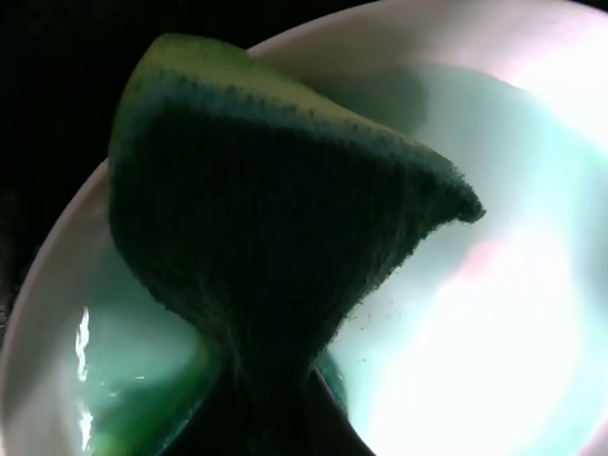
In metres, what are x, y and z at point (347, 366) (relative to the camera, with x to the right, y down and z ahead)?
(0.012, 0.038, 0.114)

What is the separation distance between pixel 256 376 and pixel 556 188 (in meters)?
0.09

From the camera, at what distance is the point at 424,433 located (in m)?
0.13

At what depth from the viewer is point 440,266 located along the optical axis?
0.360 feet

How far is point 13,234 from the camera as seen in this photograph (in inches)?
3.19

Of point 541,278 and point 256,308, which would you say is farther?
point 541,278

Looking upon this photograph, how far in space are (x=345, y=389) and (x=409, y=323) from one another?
0.03 m

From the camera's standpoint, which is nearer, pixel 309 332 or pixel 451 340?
pixel 309 332

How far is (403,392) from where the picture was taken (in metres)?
0.12

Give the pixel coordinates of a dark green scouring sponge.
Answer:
[266, 217]

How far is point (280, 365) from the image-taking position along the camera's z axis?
0.08 m

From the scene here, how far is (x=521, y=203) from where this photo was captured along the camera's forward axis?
11.0 centimetres

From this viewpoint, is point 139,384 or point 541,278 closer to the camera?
point 139,384

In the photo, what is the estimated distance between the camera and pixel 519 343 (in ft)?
0.41

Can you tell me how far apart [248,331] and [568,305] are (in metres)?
0.10

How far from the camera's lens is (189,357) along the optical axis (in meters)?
0.09

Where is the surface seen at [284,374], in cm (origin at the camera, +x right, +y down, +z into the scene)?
(-0.4, 2.8, 7.7)

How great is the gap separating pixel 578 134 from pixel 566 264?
1.42 inches
